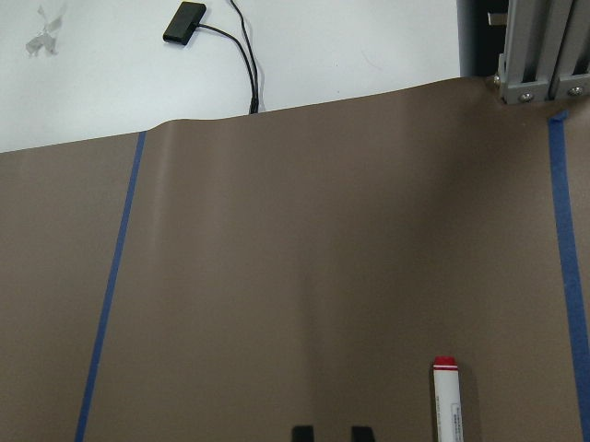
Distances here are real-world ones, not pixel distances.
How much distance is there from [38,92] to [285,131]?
60.4cm

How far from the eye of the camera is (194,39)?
665 millimetres

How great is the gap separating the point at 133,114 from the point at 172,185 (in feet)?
0.923

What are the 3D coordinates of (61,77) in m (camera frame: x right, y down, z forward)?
(-0.420, -0.255, 0.761)

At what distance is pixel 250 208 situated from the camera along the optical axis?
0.397m

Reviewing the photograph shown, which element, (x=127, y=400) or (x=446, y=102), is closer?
(x=446, y=102)

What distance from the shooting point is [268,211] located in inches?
15.31

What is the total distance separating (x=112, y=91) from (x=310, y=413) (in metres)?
0.605

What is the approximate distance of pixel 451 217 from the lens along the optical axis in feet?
1.071

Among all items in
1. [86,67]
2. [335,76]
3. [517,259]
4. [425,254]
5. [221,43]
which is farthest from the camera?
[86,67]

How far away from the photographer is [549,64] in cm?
29.1

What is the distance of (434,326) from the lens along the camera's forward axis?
0.306m

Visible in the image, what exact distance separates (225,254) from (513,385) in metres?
0.248

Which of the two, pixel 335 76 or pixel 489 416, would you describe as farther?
pixel 335 76

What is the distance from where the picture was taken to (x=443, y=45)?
499 millimetres

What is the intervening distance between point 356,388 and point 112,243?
29.0cm

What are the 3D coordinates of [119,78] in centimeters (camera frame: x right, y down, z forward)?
(-29.0, -23.2, 70.0)

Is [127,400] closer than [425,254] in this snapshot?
No

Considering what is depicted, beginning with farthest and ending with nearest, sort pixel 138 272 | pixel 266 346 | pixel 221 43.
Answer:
pixel 221 43, pixel 138 272, pixel 266 346

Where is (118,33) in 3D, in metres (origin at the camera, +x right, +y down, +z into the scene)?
(-0.309, -0.326, 0.743)

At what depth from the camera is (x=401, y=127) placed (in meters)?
0.365

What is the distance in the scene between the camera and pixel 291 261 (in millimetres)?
365

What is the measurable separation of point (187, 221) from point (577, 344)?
0.332m
